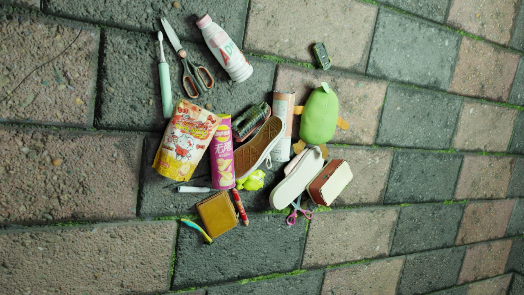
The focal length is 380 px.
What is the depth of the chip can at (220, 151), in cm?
108.0
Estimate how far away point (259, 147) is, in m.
1.088
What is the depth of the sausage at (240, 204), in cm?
120.2
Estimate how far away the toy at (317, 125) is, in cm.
123.1
